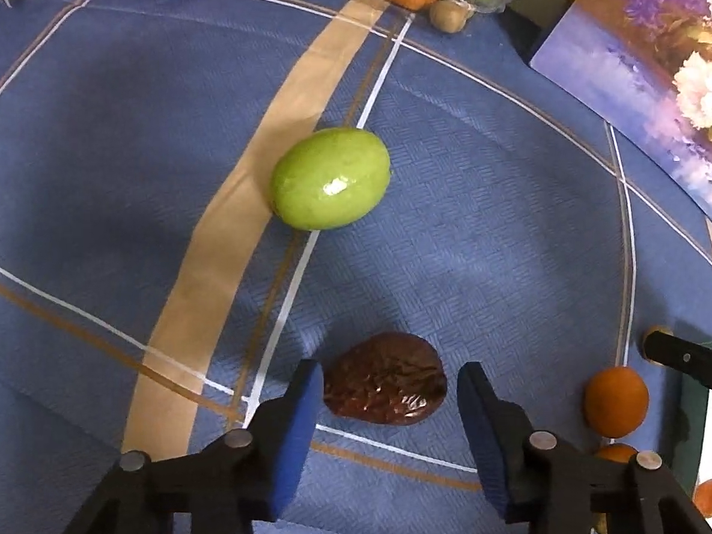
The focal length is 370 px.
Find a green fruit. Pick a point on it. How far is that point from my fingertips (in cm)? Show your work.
Where the fingertips would meet: at (384, 366), depth ≈ 13.1 cm
Green fruit: at (330, 178), depth ≈ 13.0 cm
Forward = object depth - fingertip depth = 13.0 - 13.1 = -0.1 cm
Right of the fingertips ≈ -2.0 cm
Down from the fingertips ≈ -6.8 cm
Total distance = √(forward² + right² + down²) = √((-0.1)² + (-2.0)² + (-6.8)²) = 7.1 cm
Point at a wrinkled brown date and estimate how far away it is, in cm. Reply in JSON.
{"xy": [384, 387], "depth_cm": 12.0}
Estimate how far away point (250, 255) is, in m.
0.139
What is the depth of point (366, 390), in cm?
11.9
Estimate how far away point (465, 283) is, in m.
0.169
